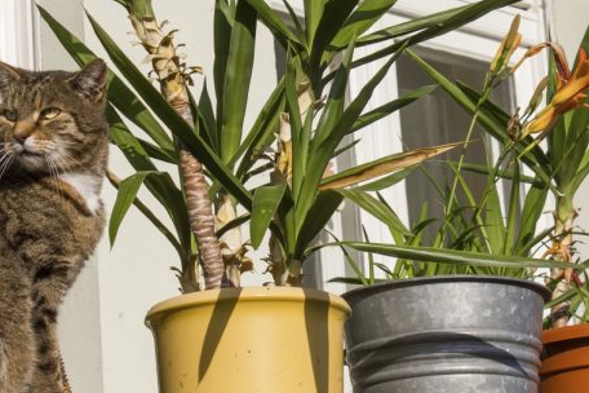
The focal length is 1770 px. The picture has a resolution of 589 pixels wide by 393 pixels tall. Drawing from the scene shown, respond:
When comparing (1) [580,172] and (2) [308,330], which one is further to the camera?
(1) [580,172]

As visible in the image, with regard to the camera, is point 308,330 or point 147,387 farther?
point 147,387

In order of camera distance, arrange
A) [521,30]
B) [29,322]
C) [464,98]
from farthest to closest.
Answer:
[521,30] > [464,98] > [29,322]

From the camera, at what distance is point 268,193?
229cm

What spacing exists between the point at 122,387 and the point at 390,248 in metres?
0.85

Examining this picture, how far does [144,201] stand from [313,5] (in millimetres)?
886

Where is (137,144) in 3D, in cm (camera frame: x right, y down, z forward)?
(-22, -8, 255)

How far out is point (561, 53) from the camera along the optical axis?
9.43 ft

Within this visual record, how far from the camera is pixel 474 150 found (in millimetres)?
4010

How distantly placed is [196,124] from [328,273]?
115 centimetres

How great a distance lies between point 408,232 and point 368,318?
262 mm

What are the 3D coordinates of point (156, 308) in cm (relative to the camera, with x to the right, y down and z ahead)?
(-18, 15, 233)

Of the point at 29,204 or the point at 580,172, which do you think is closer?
the point at 29,204

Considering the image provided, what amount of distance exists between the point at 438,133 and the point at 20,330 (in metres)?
1.86

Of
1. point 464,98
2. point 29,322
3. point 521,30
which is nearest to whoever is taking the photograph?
point 29,322

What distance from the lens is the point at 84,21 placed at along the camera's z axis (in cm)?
316

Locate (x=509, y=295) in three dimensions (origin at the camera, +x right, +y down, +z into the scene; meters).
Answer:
(0.30, 0.14, 2.49)

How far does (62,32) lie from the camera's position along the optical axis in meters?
2.53

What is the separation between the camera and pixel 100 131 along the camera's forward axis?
8.07ft

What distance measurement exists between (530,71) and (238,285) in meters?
1.91

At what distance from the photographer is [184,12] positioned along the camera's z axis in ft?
10.8

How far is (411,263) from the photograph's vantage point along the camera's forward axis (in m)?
2.79

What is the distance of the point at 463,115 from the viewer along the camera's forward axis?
399 centimetres
